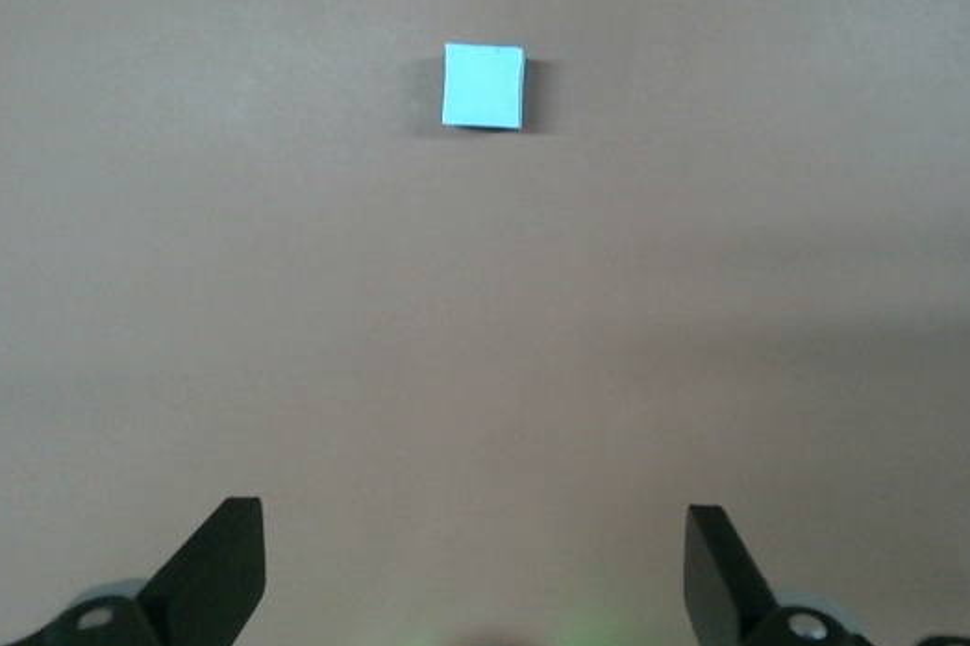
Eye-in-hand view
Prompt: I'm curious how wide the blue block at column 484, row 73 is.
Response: 5.9 centimetres

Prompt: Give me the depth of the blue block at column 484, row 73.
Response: 54.4 centimetres

